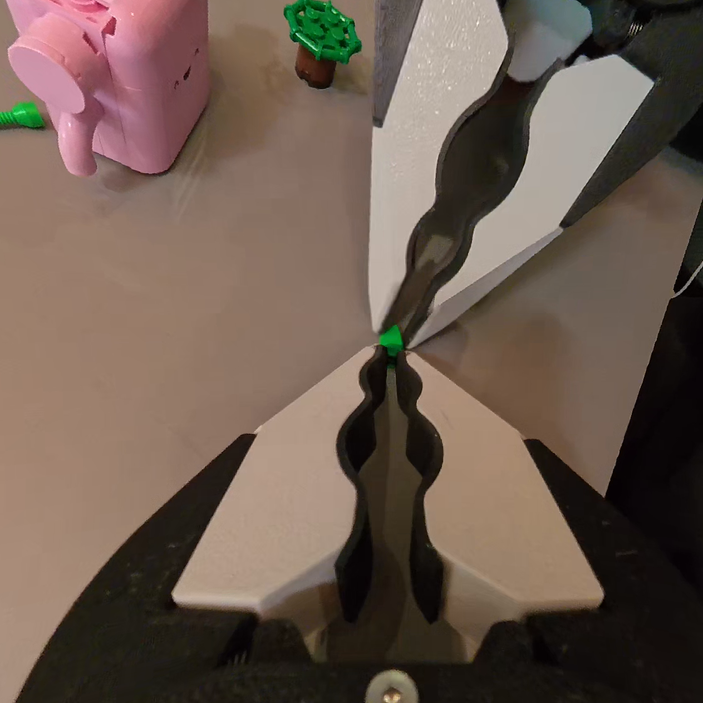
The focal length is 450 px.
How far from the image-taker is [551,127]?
0.12m

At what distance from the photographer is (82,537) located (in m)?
0.12

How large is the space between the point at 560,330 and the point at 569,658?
16.6cm

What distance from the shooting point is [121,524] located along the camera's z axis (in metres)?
0.12

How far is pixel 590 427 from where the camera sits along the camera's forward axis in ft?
0.59

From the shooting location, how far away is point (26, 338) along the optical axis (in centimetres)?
13.6

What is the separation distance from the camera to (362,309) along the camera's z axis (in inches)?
6.70

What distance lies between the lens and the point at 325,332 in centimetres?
16.2

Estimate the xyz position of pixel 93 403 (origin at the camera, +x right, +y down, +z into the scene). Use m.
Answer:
(-0.071, 0.016, 0.134)

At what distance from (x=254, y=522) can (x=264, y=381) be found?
7.7 centimetres

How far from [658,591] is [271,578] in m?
0.06

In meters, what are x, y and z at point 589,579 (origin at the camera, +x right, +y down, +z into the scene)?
(0.036, 0.034, 0.060)

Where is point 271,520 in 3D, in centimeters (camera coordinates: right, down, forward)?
(-1.3, 2.9, 7.5)

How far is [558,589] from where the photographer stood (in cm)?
5.9

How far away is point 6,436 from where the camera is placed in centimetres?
12.5
